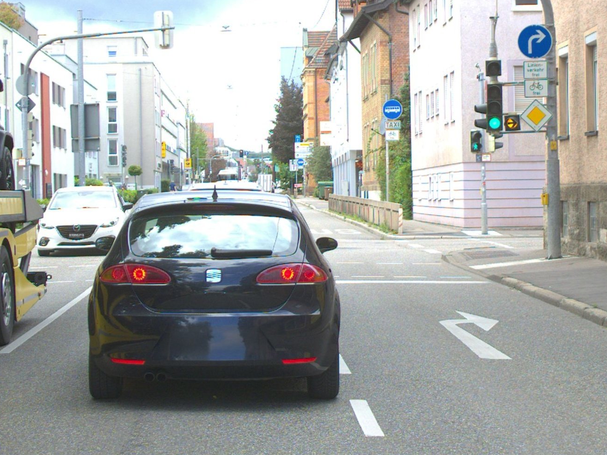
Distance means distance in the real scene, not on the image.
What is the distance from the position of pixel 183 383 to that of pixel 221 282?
693mm

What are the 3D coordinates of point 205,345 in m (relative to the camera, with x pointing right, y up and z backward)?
(-0.62, -0.74, -10.13)

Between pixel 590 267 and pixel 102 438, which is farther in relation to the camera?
pixel 590 267

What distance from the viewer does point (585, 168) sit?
2820 centimetres

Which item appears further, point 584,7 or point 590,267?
point 584,7

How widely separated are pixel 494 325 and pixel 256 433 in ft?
25.1

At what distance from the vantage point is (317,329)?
10.2 m

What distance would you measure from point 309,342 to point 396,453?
1.26 metres

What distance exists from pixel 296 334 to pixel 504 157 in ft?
104

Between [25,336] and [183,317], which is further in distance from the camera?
[25,336]

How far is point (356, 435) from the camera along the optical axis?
9.66m

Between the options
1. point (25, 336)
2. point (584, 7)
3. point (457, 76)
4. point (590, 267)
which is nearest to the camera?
point (25, 336)

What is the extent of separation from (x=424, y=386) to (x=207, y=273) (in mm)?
2362

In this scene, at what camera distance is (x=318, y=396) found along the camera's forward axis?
10436mm

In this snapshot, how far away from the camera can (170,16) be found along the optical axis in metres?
43.7

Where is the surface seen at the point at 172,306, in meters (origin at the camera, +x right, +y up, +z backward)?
(-0.83, -0.50, -10.09)

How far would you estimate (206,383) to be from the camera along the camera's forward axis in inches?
405

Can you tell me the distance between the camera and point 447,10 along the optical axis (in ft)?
158

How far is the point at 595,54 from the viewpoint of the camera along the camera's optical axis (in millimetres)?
27168

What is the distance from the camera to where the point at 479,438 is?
9552mm

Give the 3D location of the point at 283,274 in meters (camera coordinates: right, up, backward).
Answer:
(-0.13, -0.30, -10.15)

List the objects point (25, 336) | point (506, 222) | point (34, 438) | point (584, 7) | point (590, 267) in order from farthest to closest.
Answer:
point (506, 222)
point (584, 7)
point (590, 267)
point (25, 336)
point (34, 438)

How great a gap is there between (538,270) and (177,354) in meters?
16.3
